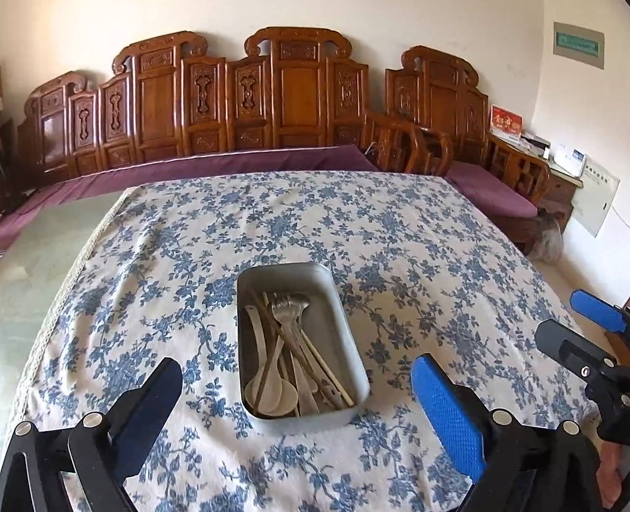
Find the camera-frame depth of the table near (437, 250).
21.1 in

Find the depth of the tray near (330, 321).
14.9 in

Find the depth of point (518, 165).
48.0 in

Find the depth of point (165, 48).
39.4 in

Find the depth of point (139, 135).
46.2 in

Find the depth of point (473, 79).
50.8 in

